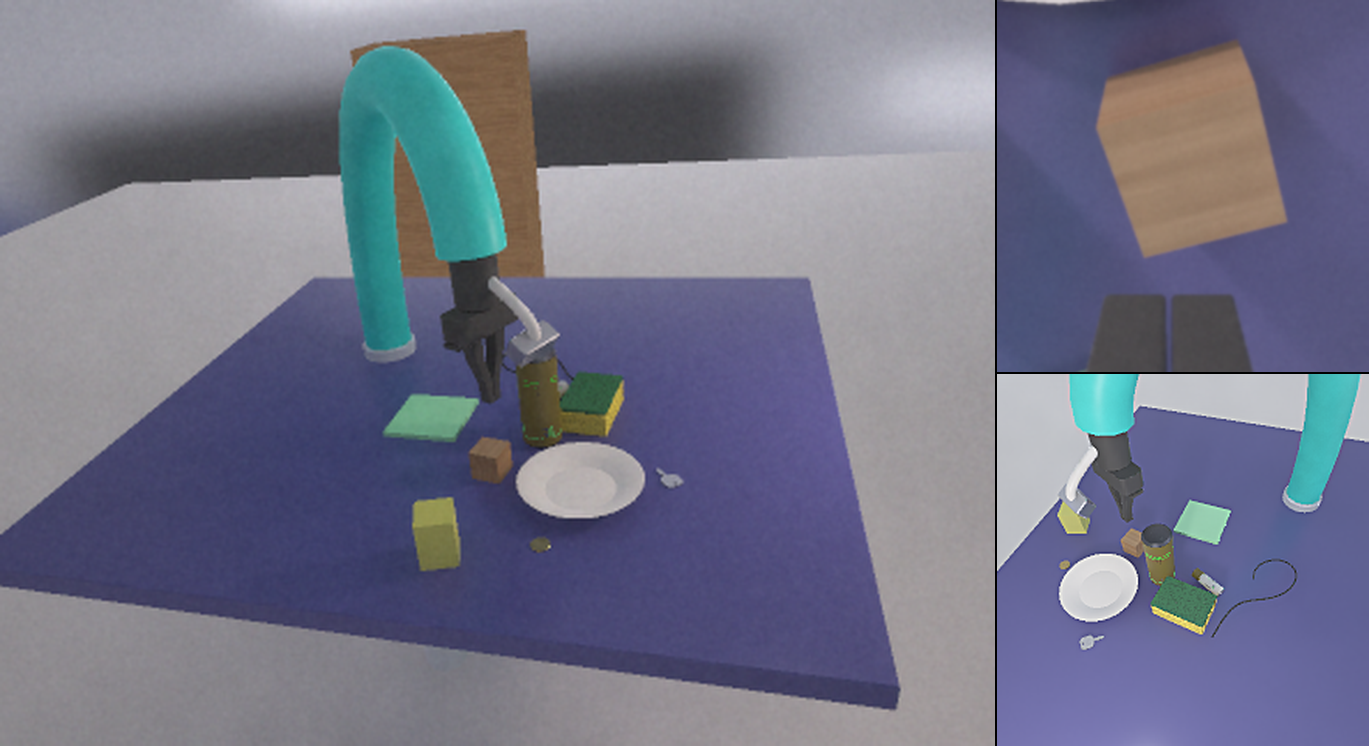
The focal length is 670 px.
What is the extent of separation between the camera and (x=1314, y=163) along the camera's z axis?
20.9 centimetres

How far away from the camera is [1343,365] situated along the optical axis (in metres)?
0.247

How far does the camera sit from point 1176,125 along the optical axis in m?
0.160

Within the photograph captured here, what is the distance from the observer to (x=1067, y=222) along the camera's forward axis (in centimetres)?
21.6

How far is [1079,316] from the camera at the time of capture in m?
0.233

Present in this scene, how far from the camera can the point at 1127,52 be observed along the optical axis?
0.627 feet

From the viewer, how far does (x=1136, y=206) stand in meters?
0.170

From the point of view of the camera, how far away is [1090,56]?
0.191 metres
